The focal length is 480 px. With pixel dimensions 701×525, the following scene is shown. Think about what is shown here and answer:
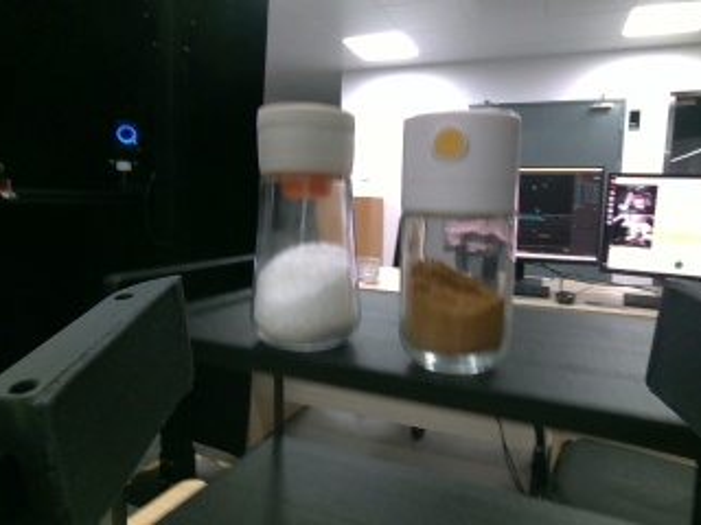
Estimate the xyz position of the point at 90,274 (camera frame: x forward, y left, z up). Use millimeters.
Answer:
(1487, 789, -37)

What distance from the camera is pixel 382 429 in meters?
2.023

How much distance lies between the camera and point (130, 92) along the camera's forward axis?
5.146 ft

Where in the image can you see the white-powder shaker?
(307, 230)

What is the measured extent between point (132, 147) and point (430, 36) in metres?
2.652

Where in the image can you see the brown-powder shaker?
[456, 243]

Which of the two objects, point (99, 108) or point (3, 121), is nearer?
point (3, 121)

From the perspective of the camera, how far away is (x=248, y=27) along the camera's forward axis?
1.555m

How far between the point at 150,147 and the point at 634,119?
300.6 centimetres

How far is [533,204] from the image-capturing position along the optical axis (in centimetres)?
173.8

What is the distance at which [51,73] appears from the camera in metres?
1.359

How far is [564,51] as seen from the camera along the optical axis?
3.298m

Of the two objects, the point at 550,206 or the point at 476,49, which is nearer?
the point at 550,206

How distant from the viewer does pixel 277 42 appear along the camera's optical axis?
3620 millimetres

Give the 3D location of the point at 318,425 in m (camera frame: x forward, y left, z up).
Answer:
(2.057, 0.134, -0.702)

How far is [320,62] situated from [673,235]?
10.342 ft

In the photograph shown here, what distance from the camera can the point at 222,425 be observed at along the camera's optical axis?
166.0cm

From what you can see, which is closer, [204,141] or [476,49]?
[204,141]

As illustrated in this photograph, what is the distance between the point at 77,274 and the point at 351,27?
9.536 ft
